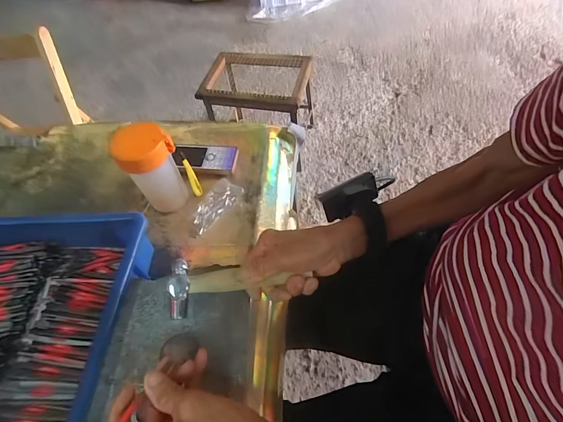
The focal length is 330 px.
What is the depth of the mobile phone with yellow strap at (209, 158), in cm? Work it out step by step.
Edge pixels: (173, 157), (237, 160)
Physical span ≈ 10.8 cm
Span in pixels = √((237 − 173)² + (160 − 157)²) = 64 px
Distance from the camera = focal length × physical span ÷ span in pixels = 330 × 10.8 ÷ 64 = 55.7 cm
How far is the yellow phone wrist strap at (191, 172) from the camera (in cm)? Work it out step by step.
Edge pixels: (181, 152), (200, 196)
Physical span ≈ 7.1 cm
Span in pixels = √((200 − 181)² + (196 − 152)²) = 48 px
Distance from the camera = focal length × physical span ÷ span in pixels = 330 × 7.1 ÷ 48 = 48.8 cm
